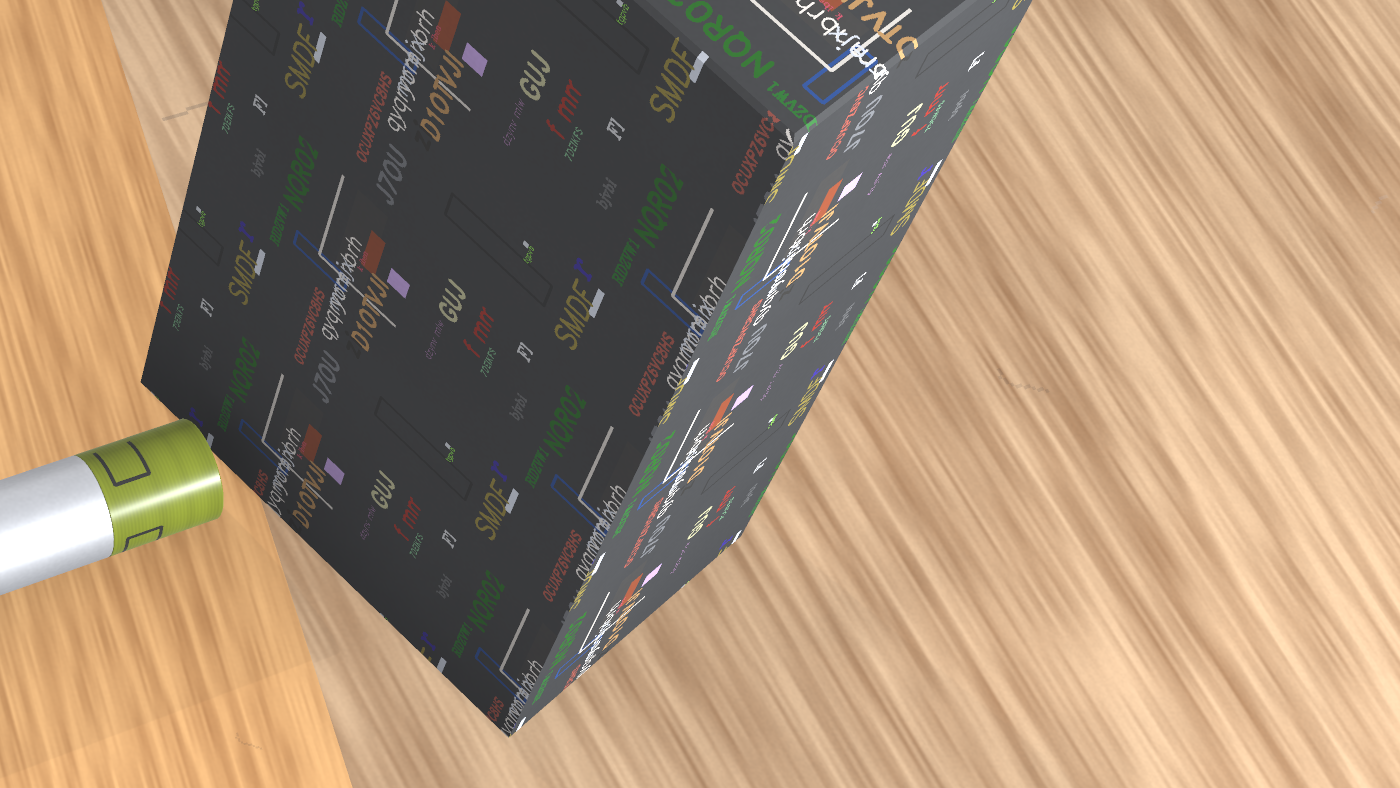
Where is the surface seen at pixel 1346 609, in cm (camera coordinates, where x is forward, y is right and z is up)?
(66.4, 12.2, -4.1)

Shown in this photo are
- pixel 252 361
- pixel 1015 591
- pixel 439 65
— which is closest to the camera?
pixel 439 65

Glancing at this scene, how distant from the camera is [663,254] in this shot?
49.2 cm

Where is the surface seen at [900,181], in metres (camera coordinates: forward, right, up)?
(0.526, 0.030, 0.032)

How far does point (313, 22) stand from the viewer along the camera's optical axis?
1.704ft

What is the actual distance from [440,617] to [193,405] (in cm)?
6.0

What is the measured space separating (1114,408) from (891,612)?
0.228 ft

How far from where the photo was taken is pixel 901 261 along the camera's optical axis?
0.68 metres

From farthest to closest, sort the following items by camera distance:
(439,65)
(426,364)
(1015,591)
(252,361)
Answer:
(1015,591)
(252,361)
(426,364)
(439,65)

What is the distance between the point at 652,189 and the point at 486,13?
3.4 cm

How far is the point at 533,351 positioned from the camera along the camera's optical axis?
52.9 centimetres

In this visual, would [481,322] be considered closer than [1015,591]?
Yes

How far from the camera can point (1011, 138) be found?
70.4 centimetres

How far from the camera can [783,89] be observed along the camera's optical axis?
462 millimetres

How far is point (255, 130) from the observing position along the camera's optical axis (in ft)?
1.79

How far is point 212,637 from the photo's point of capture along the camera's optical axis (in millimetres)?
598

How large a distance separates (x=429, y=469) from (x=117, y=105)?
4.86 inches

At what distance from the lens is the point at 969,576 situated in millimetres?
645

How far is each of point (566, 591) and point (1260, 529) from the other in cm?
16.7

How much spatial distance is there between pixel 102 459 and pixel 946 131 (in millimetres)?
160

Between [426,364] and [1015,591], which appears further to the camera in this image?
[1015,591]

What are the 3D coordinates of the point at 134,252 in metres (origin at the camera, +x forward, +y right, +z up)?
(0.635, -0.102, 0.026)

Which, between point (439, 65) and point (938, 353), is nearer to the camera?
point (439, 65)
